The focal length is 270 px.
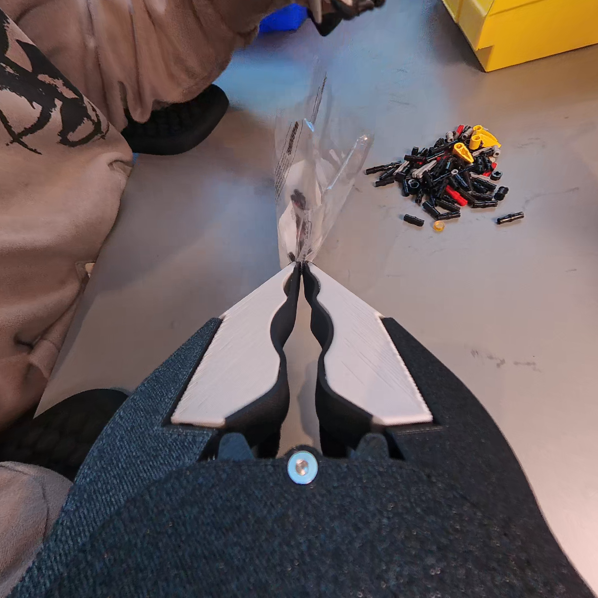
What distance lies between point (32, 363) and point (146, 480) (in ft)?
0.890

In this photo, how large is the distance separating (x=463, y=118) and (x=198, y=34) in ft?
0.947

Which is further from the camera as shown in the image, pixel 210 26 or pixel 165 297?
pixel 210 26

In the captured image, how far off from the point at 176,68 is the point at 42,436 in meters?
0.378

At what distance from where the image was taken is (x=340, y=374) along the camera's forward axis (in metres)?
0.075

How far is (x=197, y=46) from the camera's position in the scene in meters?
0.293

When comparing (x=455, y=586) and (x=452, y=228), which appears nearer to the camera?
(x=455, y=586)

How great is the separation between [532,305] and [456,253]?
0.057 m

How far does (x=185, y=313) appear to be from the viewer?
23.9cm

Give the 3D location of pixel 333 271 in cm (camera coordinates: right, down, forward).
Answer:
(2.8, -2.3, 21.8)

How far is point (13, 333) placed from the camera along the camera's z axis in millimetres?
224

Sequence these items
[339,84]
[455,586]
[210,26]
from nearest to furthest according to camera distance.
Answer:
1. [455,586]
2. [210,26]
3. [339,84]

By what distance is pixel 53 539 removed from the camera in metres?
0.049

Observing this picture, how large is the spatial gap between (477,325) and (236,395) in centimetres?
16.8

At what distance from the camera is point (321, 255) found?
0.226 metres

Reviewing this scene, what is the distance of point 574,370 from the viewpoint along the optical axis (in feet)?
0.495

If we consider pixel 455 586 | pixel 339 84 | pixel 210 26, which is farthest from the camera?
pixel 339 84

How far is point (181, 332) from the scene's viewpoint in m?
0.231

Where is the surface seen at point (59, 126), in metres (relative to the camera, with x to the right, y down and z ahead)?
(-0.237, -0.172, 0.272)

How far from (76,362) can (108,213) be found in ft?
0.525

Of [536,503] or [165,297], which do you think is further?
[165,297]

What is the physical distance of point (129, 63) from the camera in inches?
12.04

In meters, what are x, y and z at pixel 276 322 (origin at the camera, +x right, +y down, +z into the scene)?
(-0.007, 0.008, 0.095)
